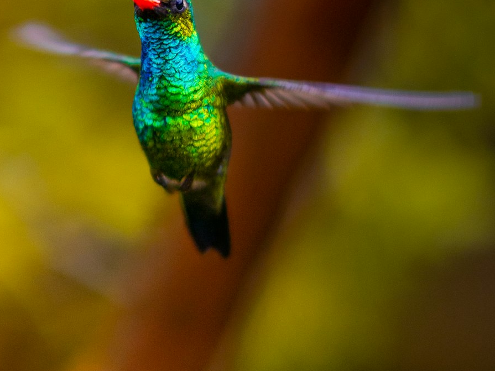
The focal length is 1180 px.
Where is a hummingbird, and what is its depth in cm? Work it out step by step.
Location: (204, 104)
Edge pixels: (16, 33), (475, 104)
Size in pixels = √((475 − 16)² + (104 − 33)²) = 464 px
Actual size ≈ 10.5 cm
Distance = focal length × actual size / size in pixels = 1180 × 10.5 / 464 = 26.7 cm
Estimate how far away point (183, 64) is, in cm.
26.3
